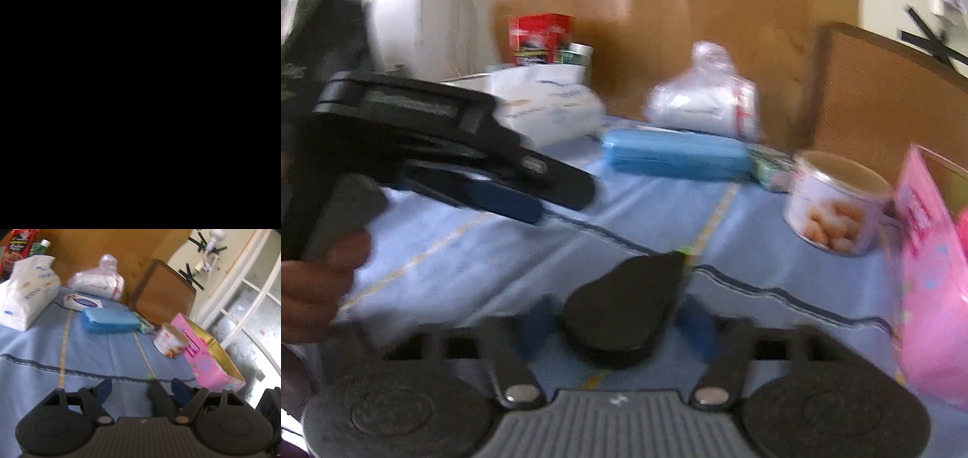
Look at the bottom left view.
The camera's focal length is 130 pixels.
Operator: How much is the distance from the spot at pixel (183,347) to the wipes pack at (82,303)?
Robot: 26.3 cm.
Operator: How much is the distance from the blue case at (109,321) to the spot at pixel (244,359)?
Robot: 69.6 cm.
Operator: How much is the distance from the spot at pixel (147,398) to the spot at pixel (151,367)?
Robot: 7.4 cm.
Operator: How much is the distance from the spot at pixel (234,308) to the spot at pixel (97,290)?
Robot: 77.2 cm.
Operator: depth from camera for the blue case at (109,321)
Robot: 23.2 cm.
Operator: Please report the distance between the lens and the wipes pack at (82,303).
Robot: 26.9 cm.
Operator: How much distance separates the camera from the spot at pixel (183,347)?
Robot: 31.0 cm.
Operator: Note to self: check how much farther the spot at pixel (151,367) is from the camera than the spot at pixel (147,398).
Robot: 6.3 cm.
